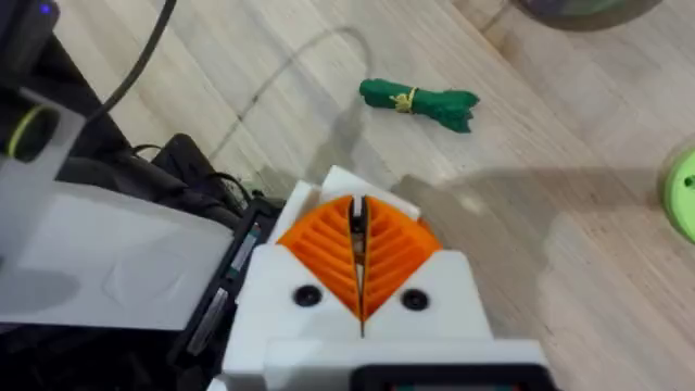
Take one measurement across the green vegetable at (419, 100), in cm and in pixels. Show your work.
Actual size ≈ 10.1 cm
Edges: (361, 84), (473, 115)
Size in pixels = sqrt((473 - 361)^2 + (115 - 84)^2) = 116 px
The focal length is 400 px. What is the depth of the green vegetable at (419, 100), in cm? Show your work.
Depth = focal length * actual size / size in pixels = 400 * 10.1 / 116 = 34.8 cm
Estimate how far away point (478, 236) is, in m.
0.352
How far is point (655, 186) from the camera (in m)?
0.309
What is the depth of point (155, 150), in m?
0.461
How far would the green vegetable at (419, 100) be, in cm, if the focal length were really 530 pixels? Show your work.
Depth = focal length * actual size / size in pixels = 530 * 10.1 / 116 = 46.1 cm
